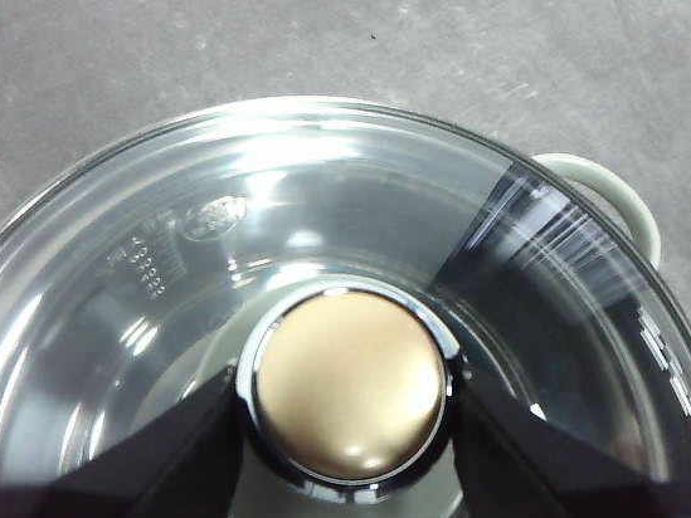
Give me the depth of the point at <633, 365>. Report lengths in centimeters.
About 20.2 centimeters
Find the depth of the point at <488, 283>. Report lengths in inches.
About 9.3 inches
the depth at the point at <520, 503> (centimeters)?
About 8.6 centimeters
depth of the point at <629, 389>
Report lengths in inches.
About 7.9 inches
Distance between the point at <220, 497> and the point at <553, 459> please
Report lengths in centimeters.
About 5.9 centimeters
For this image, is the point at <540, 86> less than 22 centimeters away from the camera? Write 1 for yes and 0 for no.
0
